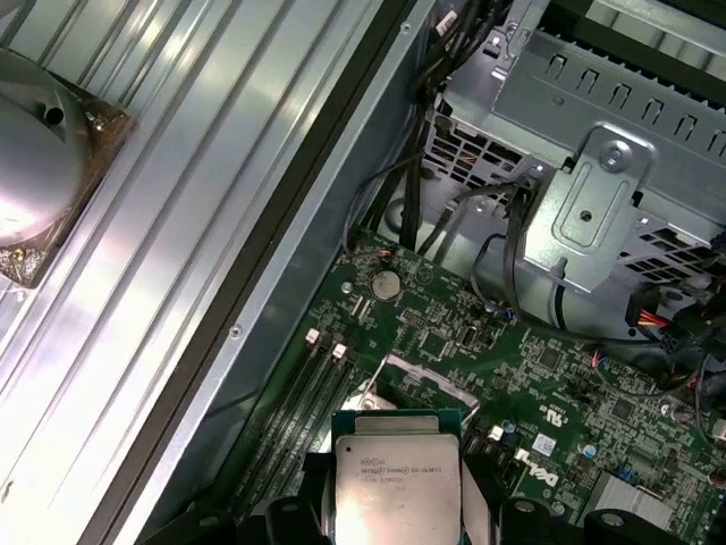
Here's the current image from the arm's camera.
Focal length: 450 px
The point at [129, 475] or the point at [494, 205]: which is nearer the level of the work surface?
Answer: The point at [494, 205].
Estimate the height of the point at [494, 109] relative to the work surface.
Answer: Approximately 11 cm.
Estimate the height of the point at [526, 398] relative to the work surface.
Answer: Approximately 3 cm.
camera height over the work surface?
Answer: Approximately 34 cm.
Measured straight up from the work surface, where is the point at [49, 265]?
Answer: Approximately 0 cm.
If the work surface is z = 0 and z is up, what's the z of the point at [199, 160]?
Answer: Approximately 0 cm.
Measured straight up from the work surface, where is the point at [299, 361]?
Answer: Approximately 3 cm.
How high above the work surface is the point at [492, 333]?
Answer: Approximately 3 cm.
